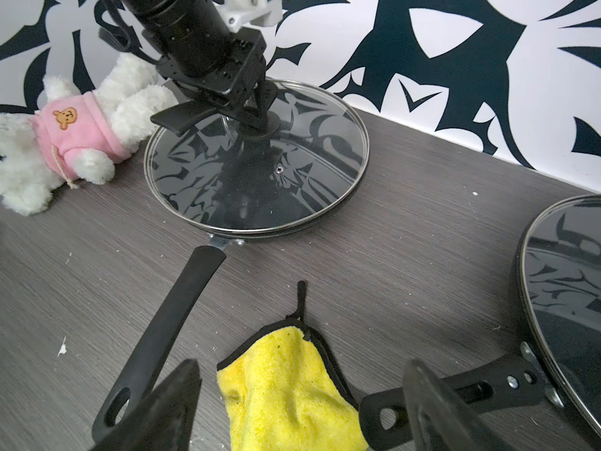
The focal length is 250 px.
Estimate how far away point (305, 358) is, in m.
0.275
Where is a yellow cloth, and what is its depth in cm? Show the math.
Pixel: (289, 412)
Edge pixels: (226, 409), (335, 386)
Span in the image = √((335 - 226)² + (409 - 386)²) = 111 px
Actual span ≈ 11.7 cm
Depth = focal length · actual span / span in the image = 250 · 11.7 / 111 = 26.4 cm
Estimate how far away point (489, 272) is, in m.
0.348
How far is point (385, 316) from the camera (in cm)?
31.9
